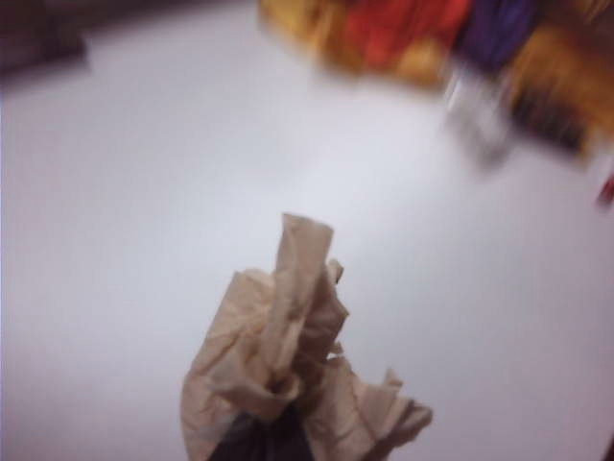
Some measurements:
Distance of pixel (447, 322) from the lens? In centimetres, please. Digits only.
37.2

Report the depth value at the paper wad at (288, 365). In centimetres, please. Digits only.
9.9

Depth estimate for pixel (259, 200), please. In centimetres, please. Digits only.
39.3

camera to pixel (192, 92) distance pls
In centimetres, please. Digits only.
44.4

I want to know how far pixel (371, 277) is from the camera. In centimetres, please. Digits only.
37.8

